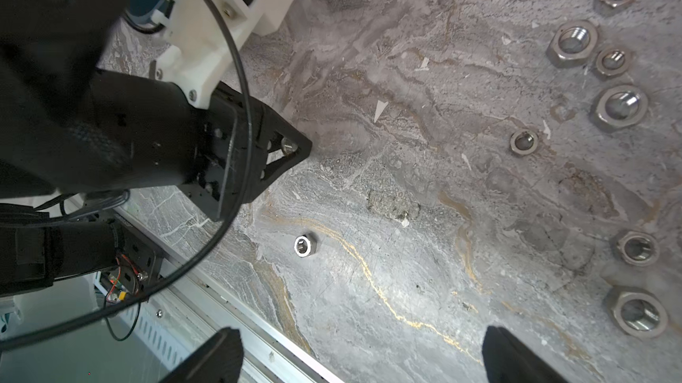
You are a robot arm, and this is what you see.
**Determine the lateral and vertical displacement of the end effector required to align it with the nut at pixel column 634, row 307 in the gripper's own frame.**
165mm to the right / 45mm down

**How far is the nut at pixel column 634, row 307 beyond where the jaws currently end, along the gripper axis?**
54mm

